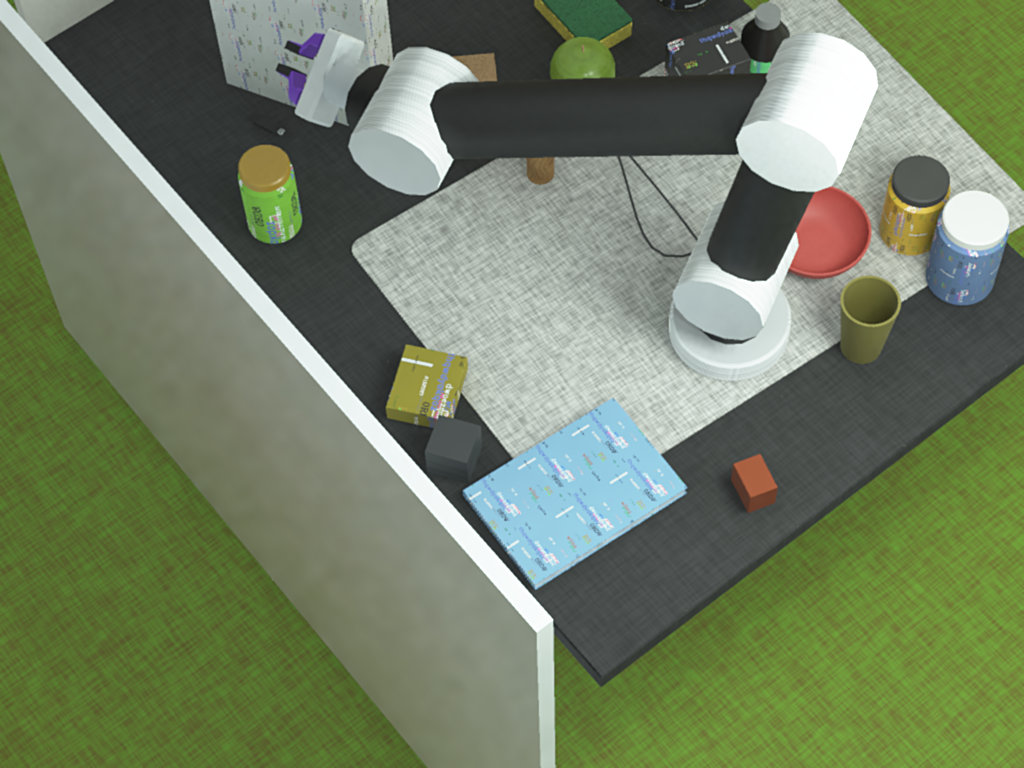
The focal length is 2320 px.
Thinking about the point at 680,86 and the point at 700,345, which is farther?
the point at 700,345

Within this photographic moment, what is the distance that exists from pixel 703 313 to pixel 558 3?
0.532 metres

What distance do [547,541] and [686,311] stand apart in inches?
11.68

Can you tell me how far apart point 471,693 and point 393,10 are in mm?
883

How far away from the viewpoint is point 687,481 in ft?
8.455

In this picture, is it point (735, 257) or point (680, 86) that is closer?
point (680, 86)

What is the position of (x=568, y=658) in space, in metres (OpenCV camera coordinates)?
(0.076, 0.371, 3.138)

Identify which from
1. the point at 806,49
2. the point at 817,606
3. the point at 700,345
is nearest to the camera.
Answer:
the point at 806,49

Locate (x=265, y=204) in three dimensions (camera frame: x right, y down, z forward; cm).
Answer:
(-28.3, -20.6, 266.6)

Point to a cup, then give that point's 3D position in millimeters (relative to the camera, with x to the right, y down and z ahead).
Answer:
(867,317), at (405, -76, 2642)

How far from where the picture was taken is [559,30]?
2882 mm

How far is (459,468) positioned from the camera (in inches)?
100.64

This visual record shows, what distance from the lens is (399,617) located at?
2664mm

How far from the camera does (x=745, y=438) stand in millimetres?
2602

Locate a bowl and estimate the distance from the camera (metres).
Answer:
[831, 235], 2.726 metres

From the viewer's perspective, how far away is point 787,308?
104.01 inches

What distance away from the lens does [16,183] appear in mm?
3063

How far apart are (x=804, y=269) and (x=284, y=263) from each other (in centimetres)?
60.9

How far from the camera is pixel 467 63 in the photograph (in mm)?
2803
